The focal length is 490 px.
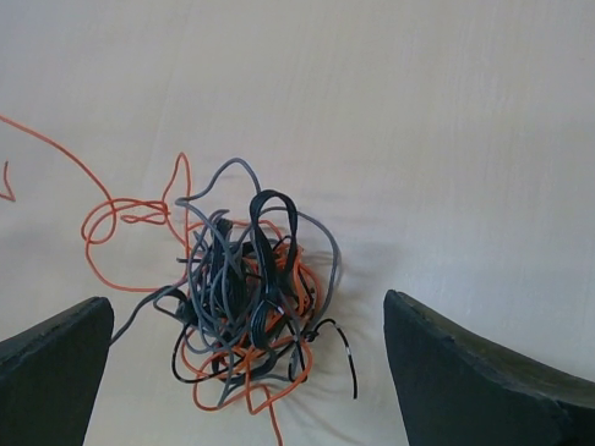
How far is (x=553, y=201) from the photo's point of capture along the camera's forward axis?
19.6cm

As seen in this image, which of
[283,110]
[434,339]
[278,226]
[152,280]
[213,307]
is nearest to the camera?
[434,339]

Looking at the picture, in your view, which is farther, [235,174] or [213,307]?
[235,174]

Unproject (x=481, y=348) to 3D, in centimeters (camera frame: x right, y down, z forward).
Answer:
(3.7, 2.5, 9.9)

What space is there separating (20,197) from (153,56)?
0.198 meters

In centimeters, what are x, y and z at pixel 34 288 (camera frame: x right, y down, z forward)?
(-22.1, 5.6, 38.9)

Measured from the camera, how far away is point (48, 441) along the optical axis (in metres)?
0.099

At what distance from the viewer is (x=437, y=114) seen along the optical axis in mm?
233

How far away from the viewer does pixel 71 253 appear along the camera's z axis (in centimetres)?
37.3

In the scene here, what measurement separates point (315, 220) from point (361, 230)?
0.088ft

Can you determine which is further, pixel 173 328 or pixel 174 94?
pixel 174 94

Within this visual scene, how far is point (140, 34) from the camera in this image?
1.306 feet

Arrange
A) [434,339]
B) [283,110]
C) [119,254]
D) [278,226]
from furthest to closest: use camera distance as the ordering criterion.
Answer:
[119,254], [283,110], [278,226], [434,339]

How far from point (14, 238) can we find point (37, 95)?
0.501 feet

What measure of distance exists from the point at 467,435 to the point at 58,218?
1.276 feet

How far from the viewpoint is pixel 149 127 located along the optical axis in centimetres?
35.6

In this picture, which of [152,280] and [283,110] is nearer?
[283,110]

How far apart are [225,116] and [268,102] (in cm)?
3.4

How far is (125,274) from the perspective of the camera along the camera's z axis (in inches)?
12.92

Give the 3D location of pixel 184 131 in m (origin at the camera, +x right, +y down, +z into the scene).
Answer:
(-0.079, -0.063, 0.333)

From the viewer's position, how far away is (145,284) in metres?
0.315

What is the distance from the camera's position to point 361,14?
0.274 metres

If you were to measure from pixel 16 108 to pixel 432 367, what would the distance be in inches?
21.05
